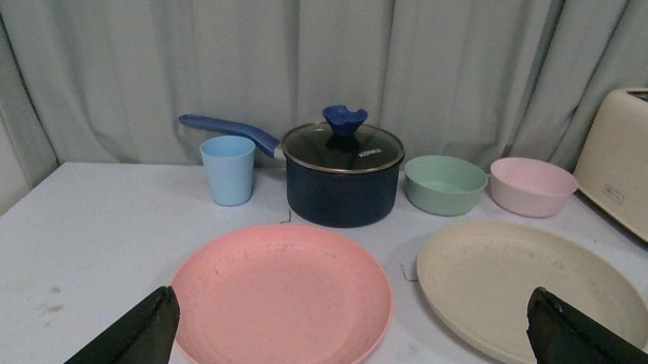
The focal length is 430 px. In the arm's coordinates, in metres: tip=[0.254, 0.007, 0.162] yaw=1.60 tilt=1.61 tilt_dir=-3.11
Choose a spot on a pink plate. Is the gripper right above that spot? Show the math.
Pink plate: at (281, 303)
Going straight down, the gripper lands: below the image
Offset right in the image ≈ -0.024 m
Offset up in the image ≈ 0.278 m
Image right, in the arm's axes = (cos(yaw), sin(yaw)) = (cos(1.60), sin(1.60)) = (-0.029, 1.000)
Image up, in the arm's axes = (-sin(yaw), cos(yaw)) = (-1.000, -0.029)
Move = offset right × image right + offset up × image up = -0.024 × (-0.029, 1.000) + 0.278 × (-1.000, -0.029) = (-0.277, -0.032) m
New position = tip + move = (0.254, 0.007) + (-0.277, -0.032) = (-0.023, -0.025) m
Length of the move = √((-0.277)² + (-0.032)²) = 0.279 m
Lined up (within 0.02 m)? 0.279 ≥ 0.02, so no
